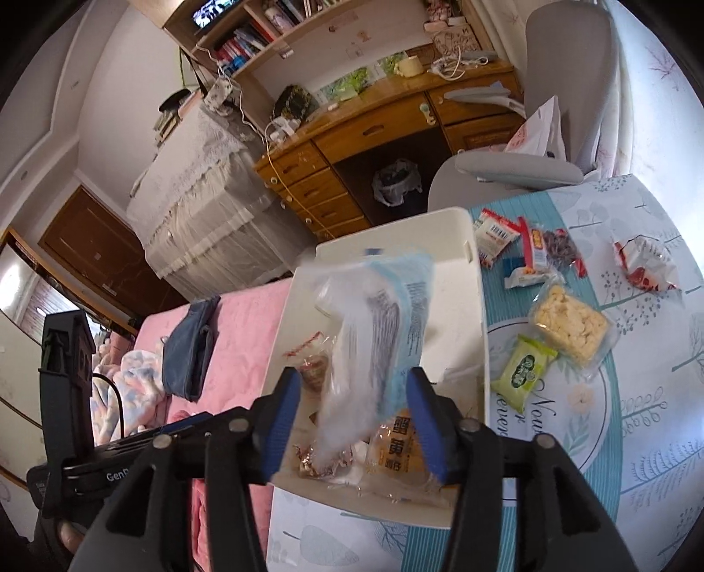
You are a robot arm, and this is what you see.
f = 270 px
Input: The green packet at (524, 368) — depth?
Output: 0.225 metres.
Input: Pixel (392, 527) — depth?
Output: 0.216 metres.
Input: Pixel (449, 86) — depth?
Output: 0.640 metres.
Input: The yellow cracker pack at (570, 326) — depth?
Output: 0.203 metres.
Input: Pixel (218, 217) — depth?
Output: 1.278 metres.
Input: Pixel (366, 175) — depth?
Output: 1.323 metres.
